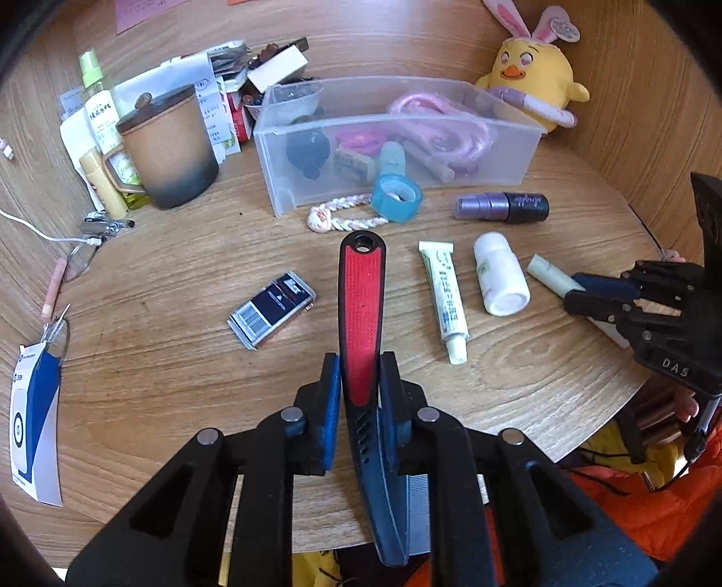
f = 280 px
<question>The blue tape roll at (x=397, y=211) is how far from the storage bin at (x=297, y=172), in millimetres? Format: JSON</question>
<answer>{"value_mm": 81}</answer>
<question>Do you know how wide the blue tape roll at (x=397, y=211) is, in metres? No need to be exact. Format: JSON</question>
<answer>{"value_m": 0.04}</answer>
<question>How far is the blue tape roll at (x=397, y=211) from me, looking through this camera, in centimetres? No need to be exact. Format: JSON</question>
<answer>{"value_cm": 20}</answer>
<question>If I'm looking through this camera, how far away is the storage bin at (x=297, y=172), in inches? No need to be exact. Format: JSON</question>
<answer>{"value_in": 7}</answer>
